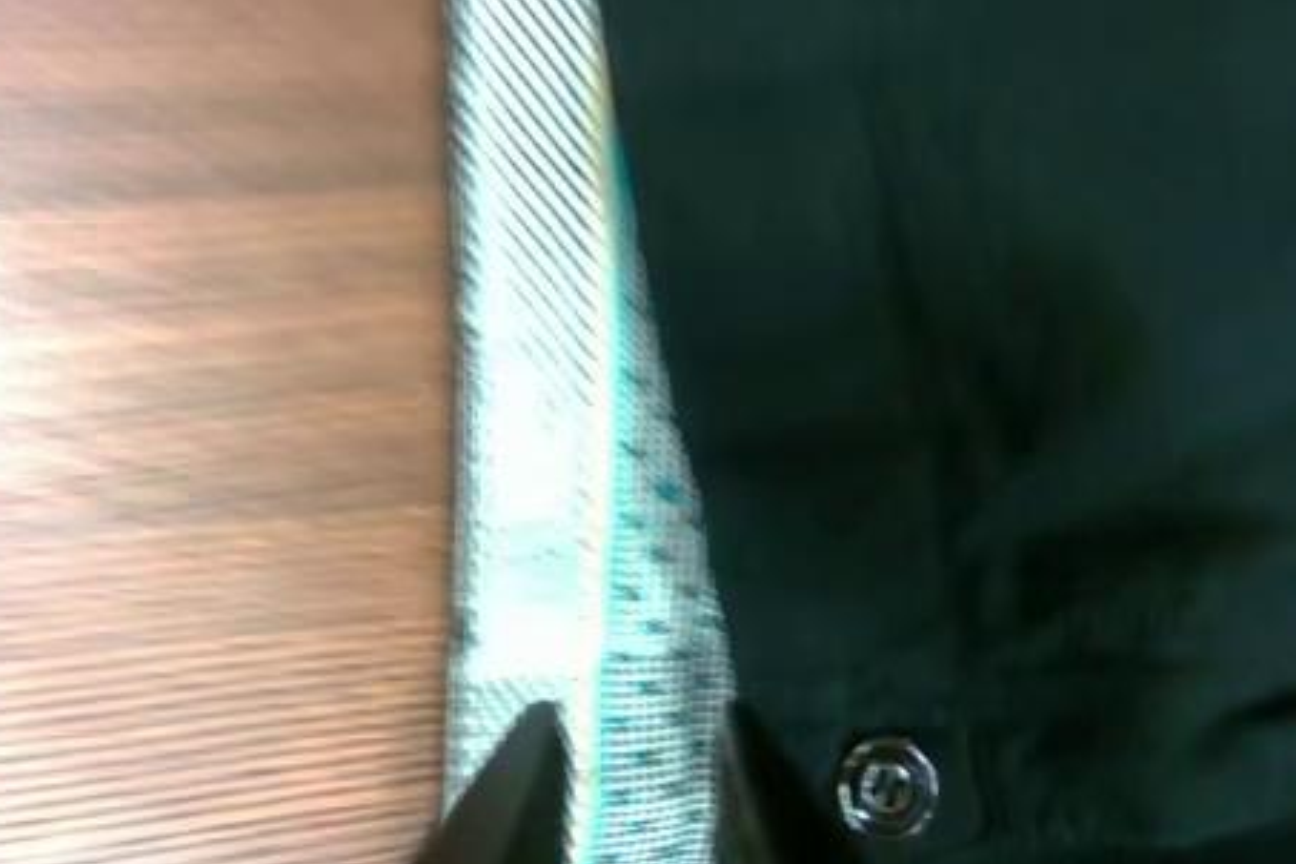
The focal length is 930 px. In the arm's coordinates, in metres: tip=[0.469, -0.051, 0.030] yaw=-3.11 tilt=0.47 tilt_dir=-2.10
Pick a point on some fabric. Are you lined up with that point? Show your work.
Fabric: at (1094, 164)
Spot straight below the gripper: (574, 644)
Gap right in the picture ≈ 0.081 m
Gap up in the picture ≈ 0.071 m
Picture right, in the arm's axes = (cos(yaw), sin(yaw)) = (cos(-3.11), sin(-3.11)) = (-1.000, -0.032)
Picture up, in the arm's axes = (-sin(yaw), cos(yaw)) = (0.032, -1.000)
Move = gap right * picture right + gap up * picture up = 0.081 * (-1.000, -0.032) + 0.071 * (0.032, -1.000) = (-0.079, -0.074) m
Goal = tip + move = (0.469, -0.051) + (-0.079, -0.074) = (0.390, -0.125) m
Distance to move = sqrt((-0.079)^2 + (-0.074)^2) = 0.108 m
Lined up (within 0.02 m)? 0.108 >= 0.02, so no
